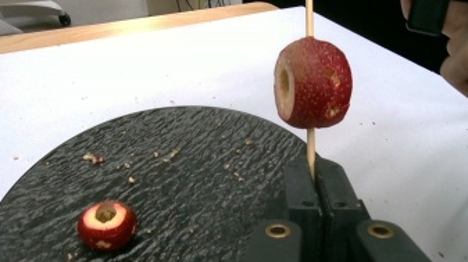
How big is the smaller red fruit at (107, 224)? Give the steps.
Actual size ~ 2.8 cm
Endpoints: (107, 201), (107, 250)
Size in pixels = 250 - 201 = 49 px
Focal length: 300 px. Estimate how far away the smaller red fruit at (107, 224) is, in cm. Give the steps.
Depth = focal length * actual size / size in pixels = 300 * 2.8 / 49 = 17.1 cm
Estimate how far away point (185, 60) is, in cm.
36.1
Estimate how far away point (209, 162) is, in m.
0.233
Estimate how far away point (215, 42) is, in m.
0.407
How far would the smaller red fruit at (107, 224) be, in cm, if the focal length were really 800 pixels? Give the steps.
Depth = focal length * actual size / size in pixels = 800 * 2.8 / 49 = 45.7 cm
